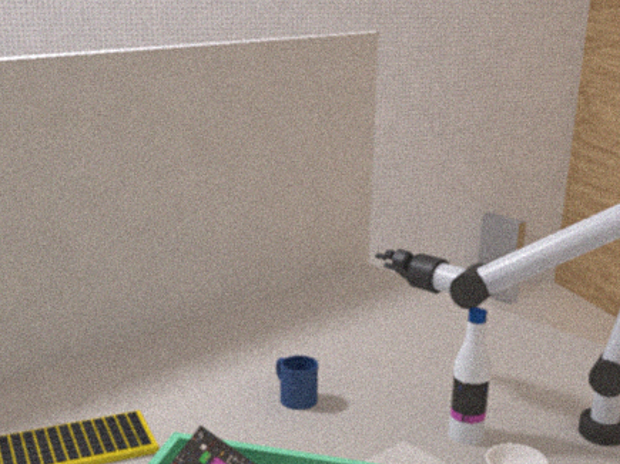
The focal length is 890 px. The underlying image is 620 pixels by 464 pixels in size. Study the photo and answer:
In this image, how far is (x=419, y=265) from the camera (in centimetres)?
155.4

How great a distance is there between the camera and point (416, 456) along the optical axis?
4.699 ft

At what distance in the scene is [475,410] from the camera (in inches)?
57.05

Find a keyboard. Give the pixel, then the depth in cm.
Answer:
(52, 450), 141.1 cm

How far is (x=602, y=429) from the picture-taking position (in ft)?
4.79

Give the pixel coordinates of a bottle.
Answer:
[471,383]

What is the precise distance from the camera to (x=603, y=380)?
1443 millimetres

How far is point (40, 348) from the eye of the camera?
170.7 cm

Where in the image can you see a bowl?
(516, 461)

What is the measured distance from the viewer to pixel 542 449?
145.8 cm

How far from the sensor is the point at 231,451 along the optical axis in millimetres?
1245

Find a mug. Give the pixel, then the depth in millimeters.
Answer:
(298, 382), 1556 millimeters
